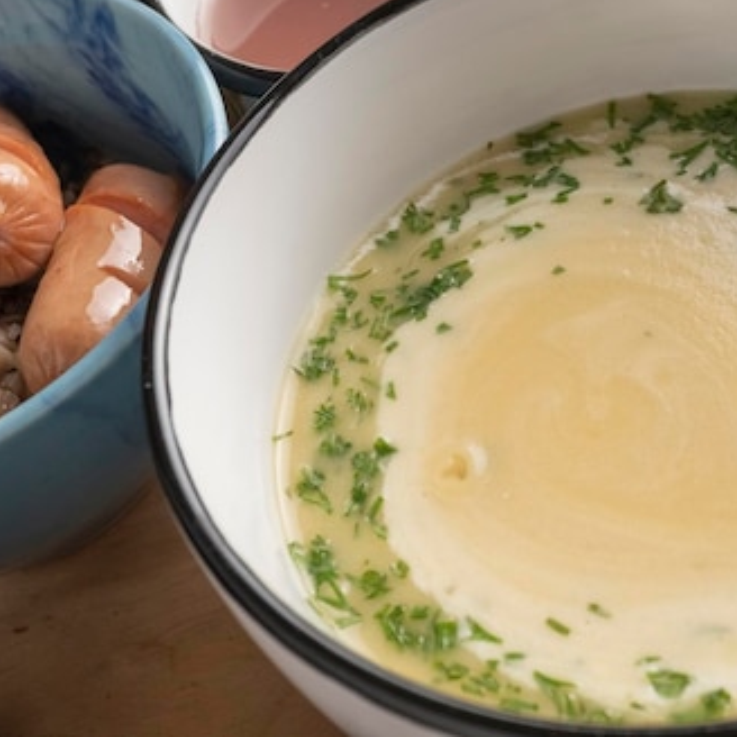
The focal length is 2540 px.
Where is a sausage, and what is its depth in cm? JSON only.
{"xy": [97, 266], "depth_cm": 39.4}
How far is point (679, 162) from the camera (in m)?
0.398
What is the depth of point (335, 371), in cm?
37.9
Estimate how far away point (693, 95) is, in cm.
40.8
